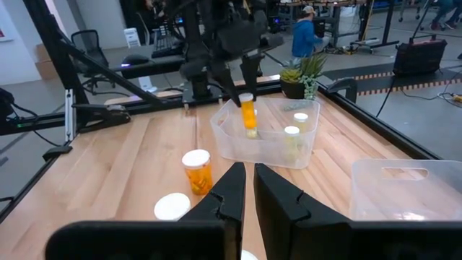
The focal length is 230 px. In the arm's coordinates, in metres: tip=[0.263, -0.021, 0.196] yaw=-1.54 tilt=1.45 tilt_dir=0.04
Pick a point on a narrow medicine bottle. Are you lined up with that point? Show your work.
Narrow medicine bottle: pixel (248, 114)
Going straight down, the gripper lands: below the image
Gap right in the image ≈ 0.014 m
Gap up in the image ≈ 0.298 m
Image right, in the arm's axes = (cos(yaw), sin(yaw)) = (cos(-1.54), sin(-1.54)) = (0.031, -1.000)
Image up, in the arm's axes = (-sin(yaw), cos(yaw)) = (1.000, 0.031)
Move = gap right · image right + gap up · image up = 0.014 · (0.031, -1.000) + 0.298 · (1.000, 0.031) = (0.298, -0.005) m
Target = tip + move = (0.263, -0.021) + (0.298, -0.005) = (0.561, -0.026) m
Distance to move = √(0.298² + (-0.005)²) = 0.298 m
Lined up (within 0.02 m)? 0.298 ≥ 0.02, so no
